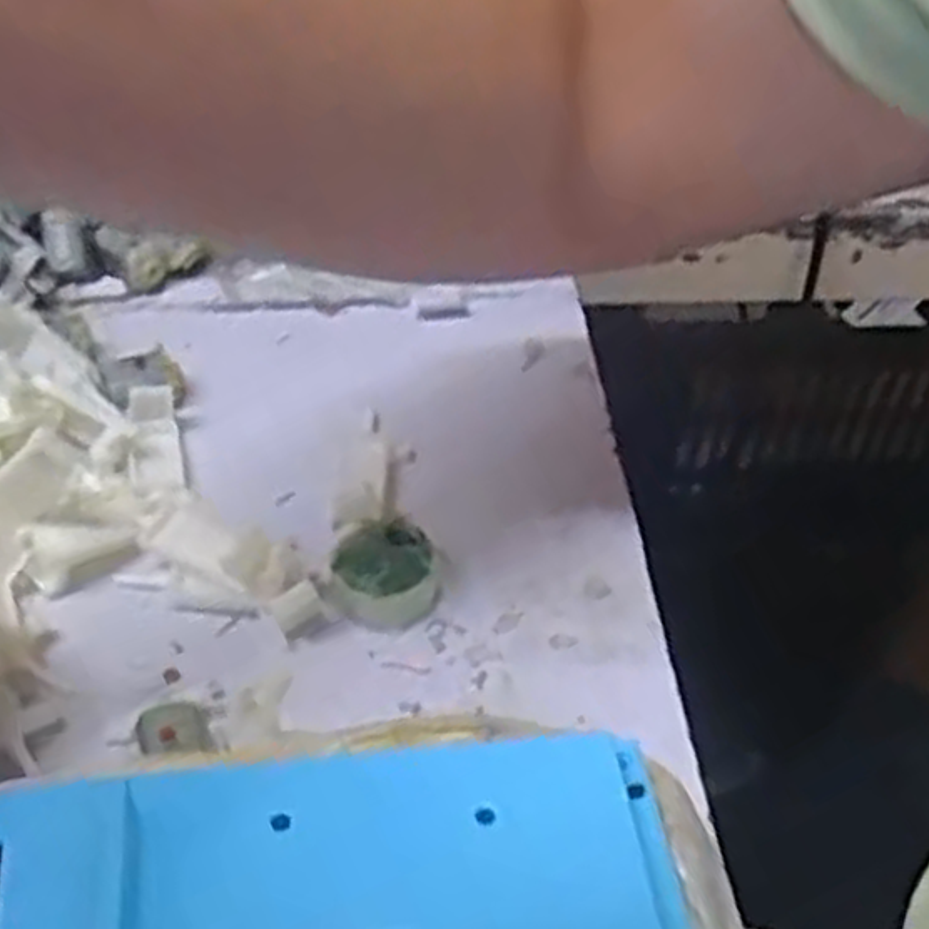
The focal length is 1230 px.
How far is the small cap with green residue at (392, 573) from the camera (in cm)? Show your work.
Edges: (328, 573), (442, 573)
Physical size ≈ 3.5 cm
Size in the image = 442 − 328 = 114 px
Depth = focal length × physical size ÷ size in the image = 1230 × 3.5 ÷ 114 = 37.8 cm
